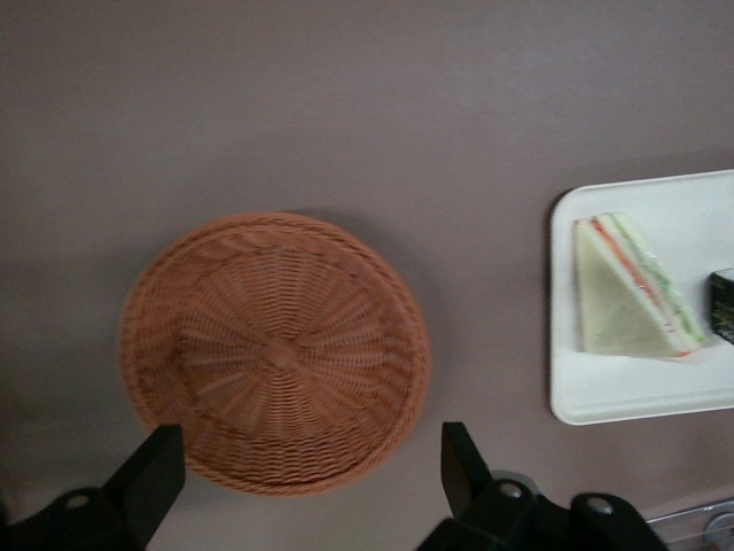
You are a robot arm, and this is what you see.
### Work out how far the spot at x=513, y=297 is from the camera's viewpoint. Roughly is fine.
47 cm

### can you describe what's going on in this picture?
an empty woven basket sits on a plain greyish surface, with a tray holding a sandwich and a dark item off to the right. black gripper parts poke in along the bottom edge, and a bit of clear plastic shows in the bottom right corner.

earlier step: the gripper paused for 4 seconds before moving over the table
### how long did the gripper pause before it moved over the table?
it paused for 4 seconds.

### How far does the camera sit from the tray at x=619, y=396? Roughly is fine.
50 cm

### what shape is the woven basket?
round

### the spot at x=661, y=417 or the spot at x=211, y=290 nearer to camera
The spot at x=211, y=290

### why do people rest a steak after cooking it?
so it keeps more of its juices

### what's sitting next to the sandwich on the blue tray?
the tray's white, and there's a dark object next to the sandwich

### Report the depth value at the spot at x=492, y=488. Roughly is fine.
11 cm

